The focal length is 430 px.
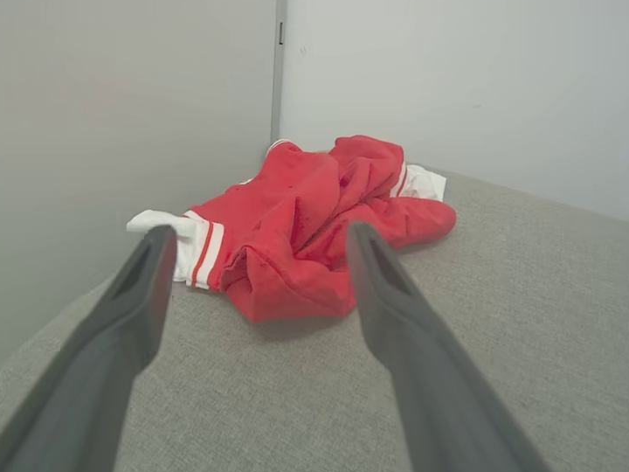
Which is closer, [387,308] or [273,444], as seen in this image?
[387,308]

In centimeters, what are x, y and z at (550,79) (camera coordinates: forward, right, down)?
(58.8, 32.2, -21.3)

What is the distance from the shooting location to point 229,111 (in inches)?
26.77

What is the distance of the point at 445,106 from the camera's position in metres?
0.669

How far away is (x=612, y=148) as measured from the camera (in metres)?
0.589

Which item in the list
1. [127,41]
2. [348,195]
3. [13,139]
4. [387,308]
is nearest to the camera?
[387,308]

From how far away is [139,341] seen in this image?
0.078 metres

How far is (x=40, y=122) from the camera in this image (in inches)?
16.42

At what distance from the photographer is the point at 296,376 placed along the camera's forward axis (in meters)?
0.259

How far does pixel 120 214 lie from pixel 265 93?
1.134 feet

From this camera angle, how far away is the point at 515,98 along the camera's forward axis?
2.028 feet

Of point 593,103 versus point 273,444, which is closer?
point 273,444

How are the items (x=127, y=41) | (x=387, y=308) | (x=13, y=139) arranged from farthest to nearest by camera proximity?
(x=127, y=41) → (x=13, y=139) → (x=387, y=308)

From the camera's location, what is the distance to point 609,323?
0.308 meters

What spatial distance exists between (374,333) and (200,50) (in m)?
0.594

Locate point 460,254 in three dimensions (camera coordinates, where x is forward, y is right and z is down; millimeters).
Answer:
(365, 120, 15)

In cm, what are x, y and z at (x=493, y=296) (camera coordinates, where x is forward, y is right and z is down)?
(32.1, 12.8, 4.3)

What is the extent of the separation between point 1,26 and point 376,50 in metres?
0.519

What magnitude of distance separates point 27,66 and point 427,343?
471 mm

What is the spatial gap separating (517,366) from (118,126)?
0.483m

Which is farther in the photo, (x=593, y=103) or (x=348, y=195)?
(x=593, y=103)

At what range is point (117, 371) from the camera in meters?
0.070

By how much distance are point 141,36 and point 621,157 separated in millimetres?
645
